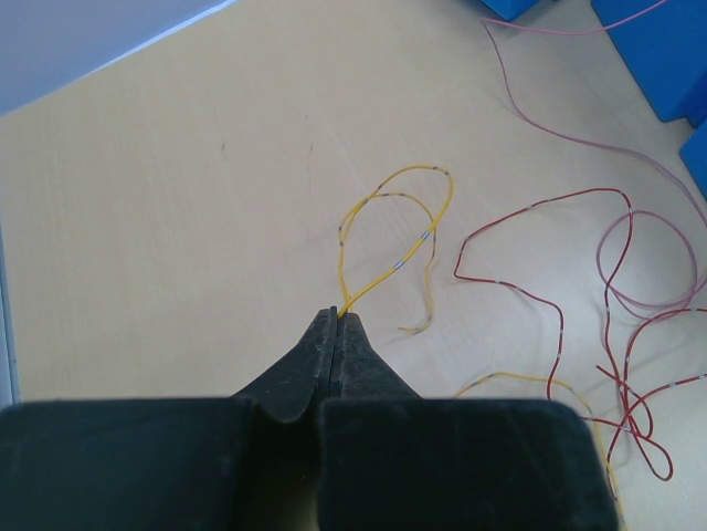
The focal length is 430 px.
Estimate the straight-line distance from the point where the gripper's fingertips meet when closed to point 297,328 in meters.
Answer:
0.169

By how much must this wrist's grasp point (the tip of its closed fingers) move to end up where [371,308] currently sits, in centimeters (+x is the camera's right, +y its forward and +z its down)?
(1.7, 15.8, 1.0)

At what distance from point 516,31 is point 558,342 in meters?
0.260

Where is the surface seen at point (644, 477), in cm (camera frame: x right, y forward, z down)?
(16.7, 24.8, 11.9)

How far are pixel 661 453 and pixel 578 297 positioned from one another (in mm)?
101

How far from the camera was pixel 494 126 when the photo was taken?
1.100 feet

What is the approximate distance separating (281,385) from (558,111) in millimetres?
333

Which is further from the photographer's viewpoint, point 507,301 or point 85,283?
point 85,283

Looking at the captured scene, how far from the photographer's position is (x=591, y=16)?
351 mm

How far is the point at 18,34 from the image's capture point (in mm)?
387

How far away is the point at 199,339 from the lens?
323mm

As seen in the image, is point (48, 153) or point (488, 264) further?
point (48, 153)

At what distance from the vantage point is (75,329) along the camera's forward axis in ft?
1.128

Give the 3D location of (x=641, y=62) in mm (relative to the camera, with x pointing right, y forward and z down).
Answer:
(209, 315, -154)

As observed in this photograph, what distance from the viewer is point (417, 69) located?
36.4 cm

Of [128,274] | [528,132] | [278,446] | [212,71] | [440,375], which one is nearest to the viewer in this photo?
[278,446]

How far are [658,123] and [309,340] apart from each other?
0.333 m

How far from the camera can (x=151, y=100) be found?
15.99 inches

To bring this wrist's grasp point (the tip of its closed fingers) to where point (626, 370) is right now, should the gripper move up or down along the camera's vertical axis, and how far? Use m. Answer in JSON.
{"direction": "down", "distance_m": 0.045}

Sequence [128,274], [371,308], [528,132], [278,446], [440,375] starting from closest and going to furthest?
[278,446]
[440,375]
[371,308]
[528,132]
[128,274]

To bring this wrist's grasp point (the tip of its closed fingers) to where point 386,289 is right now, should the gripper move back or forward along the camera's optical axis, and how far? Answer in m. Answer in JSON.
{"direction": "forward", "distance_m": 0.160}

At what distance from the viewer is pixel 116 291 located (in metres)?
0.348

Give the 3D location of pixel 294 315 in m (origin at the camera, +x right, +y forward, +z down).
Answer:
(-0.045, 0.315, 0.032)

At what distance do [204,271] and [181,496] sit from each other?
32.8cm

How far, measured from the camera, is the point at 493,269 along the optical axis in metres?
0.301

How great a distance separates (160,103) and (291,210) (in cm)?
18.2

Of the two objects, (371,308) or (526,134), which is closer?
(371,308)
